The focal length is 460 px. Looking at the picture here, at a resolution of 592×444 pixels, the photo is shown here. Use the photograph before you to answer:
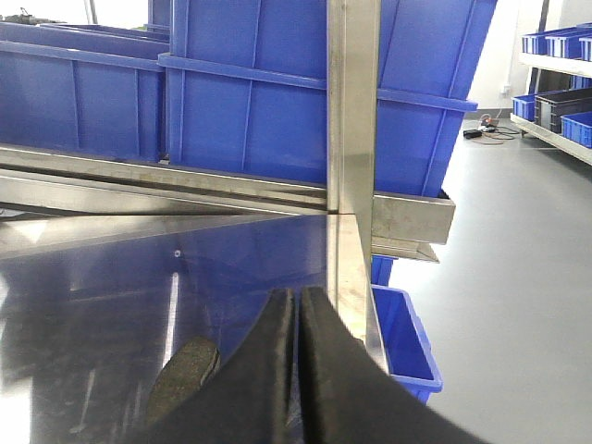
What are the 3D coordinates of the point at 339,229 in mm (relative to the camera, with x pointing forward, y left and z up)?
(588, -58, -29)

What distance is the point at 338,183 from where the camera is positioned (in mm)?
625

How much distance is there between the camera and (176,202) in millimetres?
656

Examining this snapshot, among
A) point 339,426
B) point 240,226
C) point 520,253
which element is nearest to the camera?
point 339,426

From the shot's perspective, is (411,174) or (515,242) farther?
(515,242)

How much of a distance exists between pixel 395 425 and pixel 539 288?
206.4cm

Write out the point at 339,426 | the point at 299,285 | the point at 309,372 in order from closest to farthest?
the point at 339,426 → the point at 309,372 → the point at 299,285

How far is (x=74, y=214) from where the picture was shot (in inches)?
26.35

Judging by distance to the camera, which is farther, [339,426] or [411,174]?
[411,174]

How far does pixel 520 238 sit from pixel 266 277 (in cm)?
212.4

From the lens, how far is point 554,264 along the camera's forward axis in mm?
2023

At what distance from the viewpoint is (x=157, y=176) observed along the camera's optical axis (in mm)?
682

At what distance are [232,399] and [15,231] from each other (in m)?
0.65

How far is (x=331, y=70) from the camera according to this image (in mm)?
570

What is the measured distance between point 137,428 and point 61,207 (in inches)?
17.85

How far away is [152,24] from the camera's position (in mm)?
1198

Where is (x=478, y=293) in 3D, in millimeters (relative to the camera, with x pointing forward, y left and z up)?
(1832, -733, -345)

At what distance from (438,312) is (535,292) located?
42.6 cm

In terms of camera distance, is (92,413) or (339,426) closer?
(339,426)

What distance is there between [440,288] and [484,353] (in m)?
0.40

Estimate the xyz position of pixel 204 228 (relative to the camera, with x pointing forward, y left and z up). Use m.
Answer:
(0.604, 0.119, -0.029)

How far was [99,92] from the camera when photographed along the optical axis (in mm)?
723

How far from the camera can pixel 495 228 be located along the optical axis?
2.40 metres
